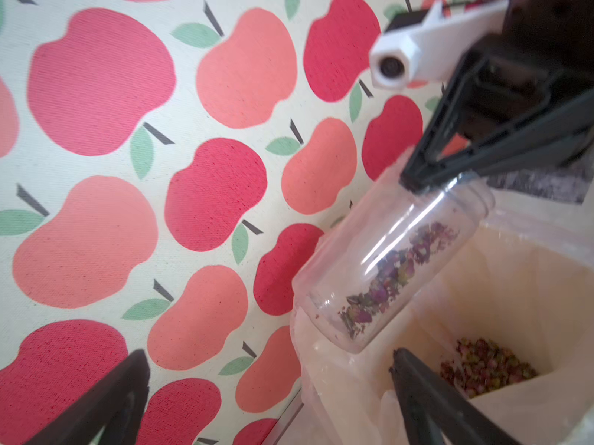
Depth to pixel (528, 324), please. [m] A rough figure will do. 0.28 m from the camera.
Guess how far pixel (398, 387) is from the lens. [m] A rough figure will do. Its depth is about 0.10 m.
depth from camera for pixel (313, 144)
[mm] 475 mm, roughly.
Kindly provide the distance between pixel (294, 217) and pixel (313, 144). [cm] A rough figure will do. Close to 13 cm.
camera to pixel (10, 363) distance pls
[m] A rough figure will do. Roughly 0.29 m from the viewpoint.
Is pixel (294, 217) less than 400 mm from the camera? no
